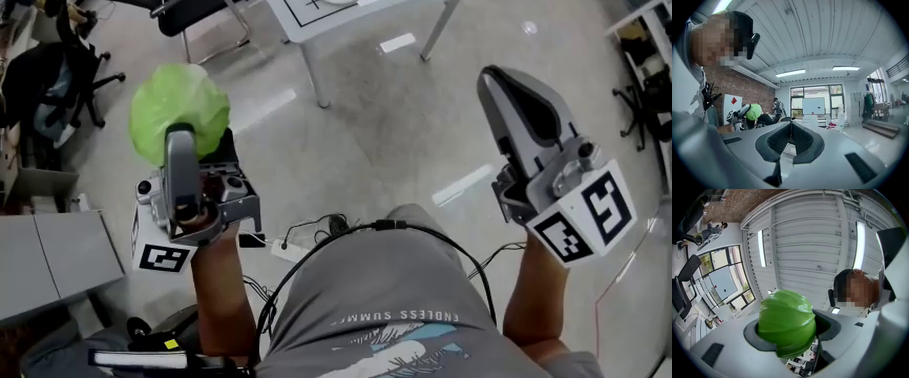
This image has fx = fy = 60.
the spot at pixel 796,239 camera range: 1.25m.
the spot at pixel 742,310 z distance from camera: 2.49m.
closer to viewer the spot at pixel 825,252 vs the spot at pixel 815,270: The spot at pixel 825,252.
